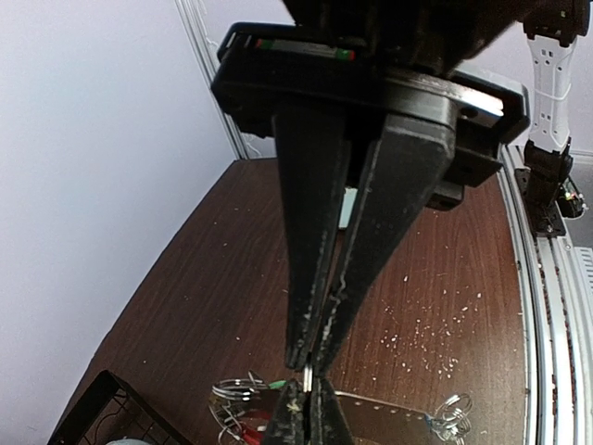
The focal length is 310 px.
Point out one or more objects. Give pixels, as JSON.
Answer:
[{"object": "green tag", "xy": [275, 383]}]

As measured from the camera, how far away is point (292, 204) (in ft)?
0.26

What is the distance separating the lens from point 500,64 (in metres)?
0.52

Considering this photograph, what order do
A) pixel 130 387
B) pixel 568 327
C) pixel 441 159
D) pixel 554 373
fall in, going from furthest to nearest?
pixel 130 387 → pixel 568 327 → pixel 554 373 → pixel 441 159

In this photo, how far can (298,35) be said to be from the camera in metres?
0.08

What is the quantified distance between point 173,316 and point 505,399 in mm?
530

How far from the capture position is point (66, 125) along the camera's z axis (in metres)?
0.42

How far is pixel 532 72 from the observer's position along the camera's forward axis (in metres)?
0.50

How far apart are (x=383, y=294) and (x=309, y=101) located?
0.41 metres

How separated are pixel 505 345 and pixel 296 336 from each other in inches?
15.14

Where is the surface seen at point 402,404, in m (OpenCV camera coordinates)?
(0.117, 0.209, 0.324)

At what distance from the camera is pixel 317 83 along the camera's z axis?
7.7cm

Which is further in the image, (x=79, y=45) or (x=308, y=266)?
(x=79, y=45)

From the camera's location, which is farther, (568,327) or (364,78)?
(568,327)

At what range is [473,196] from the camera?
0.55m

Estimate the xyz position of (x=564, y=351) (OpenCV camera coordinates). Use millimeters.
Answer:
(346, 160, 294)

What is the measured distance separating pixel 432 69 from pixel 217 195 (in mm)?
748

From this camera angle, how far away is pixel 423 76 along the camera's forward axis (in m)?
0.07
